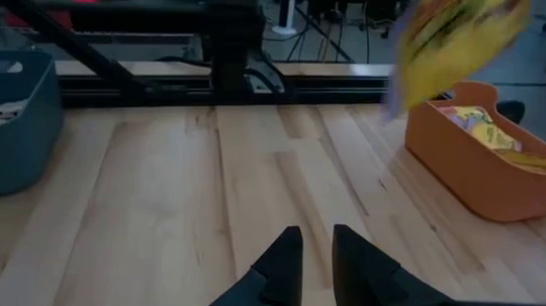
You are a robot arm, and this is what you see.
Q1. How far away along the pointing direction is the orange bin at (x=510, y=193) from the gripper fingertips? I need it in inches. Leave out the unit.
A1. 7.9

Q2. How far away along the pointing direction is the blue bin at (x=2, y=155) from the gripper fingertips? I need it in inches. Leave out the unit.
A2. 7.5

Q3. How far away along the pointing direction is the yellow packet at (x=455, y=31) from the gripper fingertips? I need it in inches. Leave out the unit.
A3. 2.4

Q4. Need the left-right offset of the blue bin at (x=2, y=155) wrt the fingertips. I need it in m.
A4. left 0.262

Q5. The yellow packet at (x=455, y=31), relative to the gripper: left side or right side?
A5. right

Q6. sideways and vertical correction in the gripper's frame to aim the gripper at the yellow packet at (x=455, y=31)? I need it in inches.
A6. right 2.7, then up 2.7

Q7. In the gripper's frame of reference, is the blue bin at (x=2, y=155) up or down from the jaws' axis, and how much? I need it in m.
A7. down 0.024

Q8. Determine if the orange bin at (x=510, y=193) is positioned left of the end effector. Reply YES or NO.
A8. NO

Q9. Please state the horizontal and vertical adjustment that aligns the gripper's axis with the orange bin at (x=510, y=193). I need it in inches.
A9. right 8.6, then down 2.6

